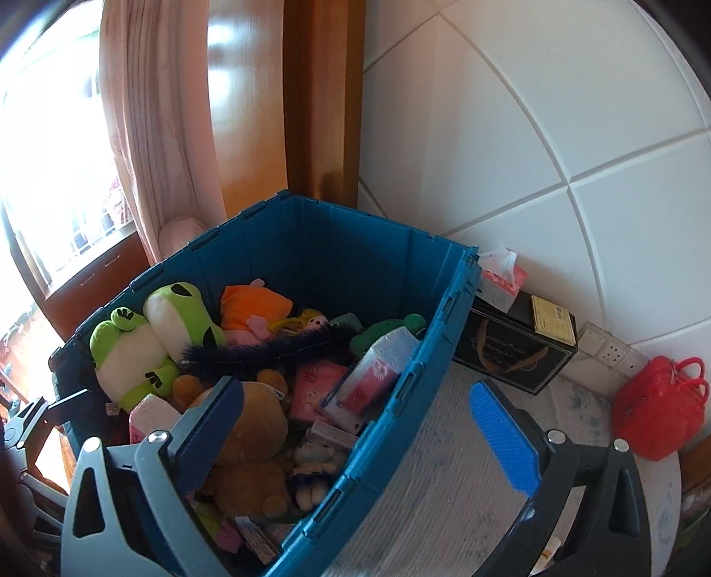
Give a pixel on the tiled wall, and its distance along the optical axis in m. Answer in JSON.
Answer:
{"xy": [533, 133], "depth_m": 0.346}

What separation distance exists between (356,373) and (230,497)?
0.226 metres

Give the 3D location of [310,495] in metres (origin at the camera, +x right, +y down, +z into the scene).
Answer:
(-0.050, 0.222, 0.247)

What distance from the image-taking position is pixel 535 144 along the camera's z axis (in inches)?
14.03

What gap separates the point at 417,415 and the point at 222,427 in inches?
6.81

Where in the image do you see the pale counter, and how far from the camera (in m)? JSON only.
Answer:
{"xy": [445, 479], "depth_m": 0.403}

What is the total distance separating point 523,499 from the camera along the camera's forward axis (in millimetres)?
347

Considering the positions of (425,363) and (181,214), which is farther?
(181,214)

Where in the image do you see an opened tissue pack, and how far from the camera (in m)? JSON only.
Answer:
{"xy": [502, 275], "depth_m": 0.452}

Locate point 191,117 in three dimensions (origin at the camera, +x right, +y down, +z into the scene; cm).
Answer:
(-73.2, -81.8, 85.7)

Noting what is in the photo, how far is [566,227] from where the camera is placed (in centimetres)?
40.3

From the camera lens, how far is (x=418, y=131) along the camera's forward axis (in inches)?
18.61

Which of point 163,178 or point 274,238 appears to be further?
point 163,178

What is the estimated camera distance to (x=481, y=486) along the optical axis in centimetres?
38.4

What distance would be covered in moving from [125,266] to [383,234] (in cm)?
132.8

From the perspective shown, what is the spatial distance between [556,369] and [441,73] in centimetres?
64.4

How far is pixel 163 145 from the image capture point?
0.860 metres

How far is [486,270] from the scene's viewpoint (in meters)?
0.471

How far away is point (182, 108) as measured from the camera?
0.841 metres
